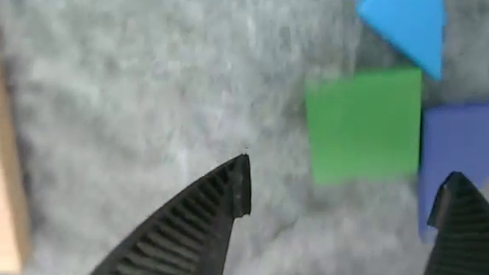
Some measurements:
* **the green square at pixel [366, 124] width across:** 4 cm
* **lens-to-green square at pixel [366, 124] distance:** 13 cm
